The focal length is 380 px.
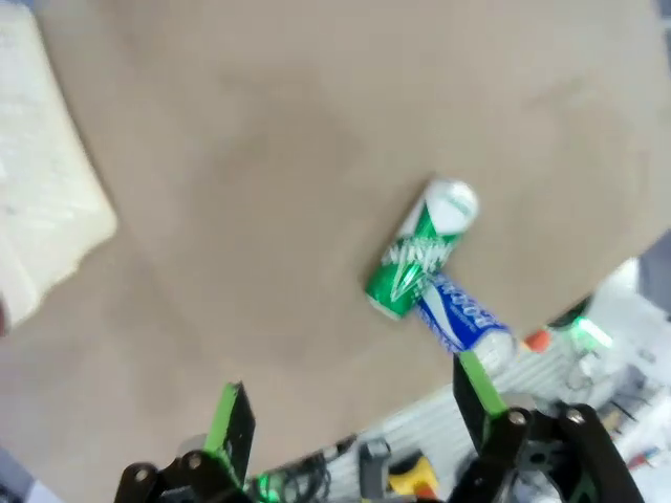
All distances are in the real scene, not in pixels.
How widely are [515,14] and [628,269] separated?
59.8 cm

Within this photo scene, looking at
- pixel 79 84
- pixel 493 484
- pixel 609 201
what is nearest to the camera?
pixel 493 484

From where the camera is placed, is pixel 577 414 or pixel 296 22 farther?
pixel 296 22

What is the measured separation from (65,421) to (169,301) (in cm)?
25.0

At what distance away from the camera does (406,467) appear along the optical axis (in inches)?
25.82

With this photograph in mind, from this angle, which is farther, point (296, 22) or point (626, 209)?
point (626, 209)

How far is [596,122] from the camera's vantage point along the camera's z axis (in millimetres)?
389

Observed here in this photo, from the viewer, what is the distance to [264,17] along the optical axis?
280mm

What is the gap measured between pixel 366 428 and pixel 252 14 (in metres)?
0.486

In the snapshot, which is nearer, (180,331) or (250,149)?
(250,149)

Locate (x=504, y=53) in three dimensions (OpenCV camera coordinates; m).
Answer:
(0.175, -0.235, 0.337)

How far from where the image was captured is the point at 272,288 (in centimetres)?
37.4

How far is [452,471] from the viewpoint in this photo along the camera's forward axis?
727 mm

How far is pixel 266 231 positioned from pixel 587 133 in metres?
0.411

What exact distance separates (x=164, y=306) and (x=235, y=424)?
0.280 m

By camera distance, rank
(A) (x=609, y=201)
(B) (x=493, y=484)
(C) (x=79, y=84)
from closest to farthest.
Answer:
(B) (x=493, y=484)
(C) (x=79, y=84)
(A) (x=609, y=201)

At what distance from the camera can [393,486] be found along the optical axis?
2.072 ft

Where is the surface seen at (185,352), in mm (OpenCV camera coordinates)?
(-169, 87, 377)

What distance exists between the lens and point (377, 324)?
41.5 centimetres

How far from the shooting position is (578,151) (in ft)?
1.304

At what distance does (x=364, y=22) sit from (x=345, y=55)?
39 mm

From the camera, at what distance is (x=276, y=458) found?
45.3 centimetres

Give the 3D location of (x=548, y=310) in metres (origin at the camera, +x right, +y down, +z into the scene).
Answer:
(0.285, 0.054, 0.470)
